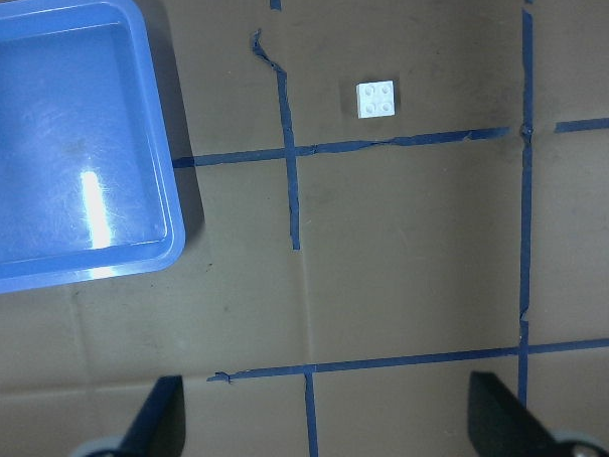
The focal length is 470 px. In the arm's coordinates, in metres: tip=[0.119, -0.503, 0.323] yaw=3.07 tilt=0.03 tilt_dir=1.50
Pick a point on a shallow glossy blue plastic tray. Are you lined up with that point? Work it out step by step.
Shallow glossy blue plastic tray: pixel (70, 190)
Going straight down, the gripper lands at: (301, 226)
Offset right in the image ≈ -0.235 m
Offset up in the image ≈ 0.042 m
Image right, in the arm's axes = (cos(yaw), sin(yaw)) = (cos(3.07), sin(3.07)) = (-0.997, 0.072)
Image up, in the arm's axes = (-sin(yaw), cos(yaw)) = (-0.072, -0.997)
Move = offset right × image right + offset up × image up = -0.235 × (-0.997, 0.072) + 0.042 × (-0.072, -0.997) = (0.231, -0.059) m
New position = tip + move = (0.119, -0.503) + (0.231, -0.059) = (0.350, -0.562) m
Distance to move = √(0.231² + (-0.059)²) = 0.238 m
Lined up (within 0.02 m)? 0.238 ≥ 0.02, so no
